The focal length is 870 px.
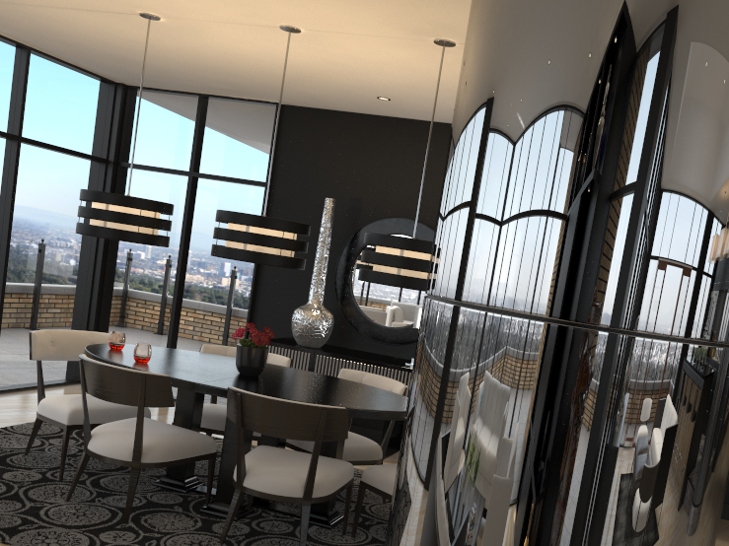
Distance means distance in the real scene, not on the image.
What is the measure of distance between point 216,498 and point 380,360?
7.81 ft

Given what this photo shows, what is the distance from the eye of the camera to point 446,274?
4.49ft

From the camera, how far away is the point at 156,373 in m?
4.64

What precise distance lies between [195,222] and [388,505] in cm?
356

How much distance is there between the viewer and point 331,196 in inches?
297

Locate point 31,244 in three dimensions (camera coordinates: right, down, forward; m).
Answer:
(-2.73, -0.22, 7.38)

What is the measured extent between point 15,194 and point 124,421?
9.79 feet

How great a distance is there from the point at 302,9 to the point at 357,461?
2542 millimetres

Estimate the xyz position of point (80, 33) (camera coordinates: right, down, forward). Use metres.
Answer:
(-1.91, -1.61, 6.20)

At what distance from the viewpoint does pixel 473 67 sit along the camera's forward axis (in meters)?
1.39

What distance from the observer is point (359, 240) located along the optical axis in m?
7.42

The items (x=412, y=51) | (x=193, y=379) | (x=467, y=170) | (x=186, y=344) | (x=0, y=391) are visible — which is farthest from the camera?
(x=186, y=344)

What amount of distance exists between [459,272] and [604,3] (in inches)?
16.7

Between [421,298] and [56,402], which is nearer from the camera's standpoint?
[56,402]

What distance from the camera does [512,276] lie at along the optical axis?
1.24 metres

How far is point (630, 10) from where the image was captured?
3.94ft

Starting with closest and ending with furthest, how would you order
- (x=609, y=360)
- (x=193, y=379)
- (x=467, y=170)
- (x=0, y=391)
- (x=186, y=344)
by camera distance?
(x=609, y=360), (x=467, y=170), (x=193, y=379), (x=0, y=391), (x=186, y=344)

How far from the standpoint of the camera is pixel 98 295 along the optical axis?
810 cm

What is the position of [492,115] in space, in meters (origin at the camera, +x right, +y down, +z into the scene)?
(0.19, -0.23, 1.31)

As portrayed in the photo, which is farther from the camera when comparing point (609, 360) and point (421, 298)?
point (421, 298)

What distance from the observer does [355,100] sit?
6.93 meters

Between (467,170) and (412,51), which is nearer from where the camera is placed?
(467,170)

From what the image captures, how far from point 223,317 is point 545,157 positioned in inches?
267
